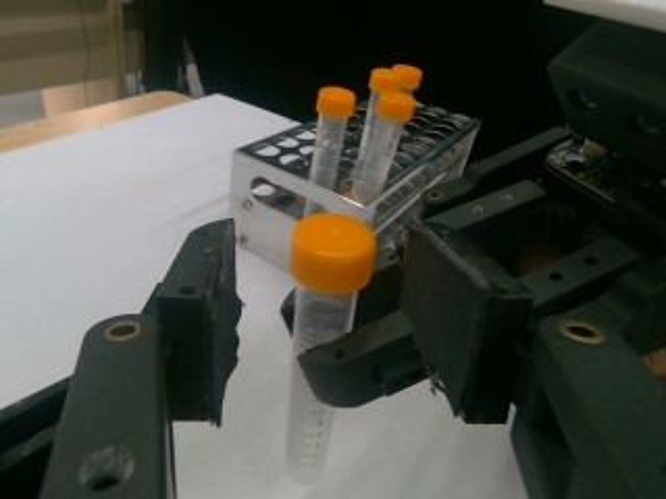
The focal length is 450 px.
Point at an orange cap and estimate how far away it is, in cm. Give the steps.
Location: (334, 240)
Edge pixels: (293, 249), (373, 259)
Size in pixels = √((373 - 293)² + (259 - 249)²) = 81 px
True size ≈ 2.0 cm
Depth = focal length · true size / size in pixels = 450 · 2.0 / 81 = 11.1 cm
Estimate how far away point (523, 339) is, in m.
0.071
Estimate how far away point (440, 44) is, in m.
0.964
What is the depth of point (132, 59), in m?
1.763
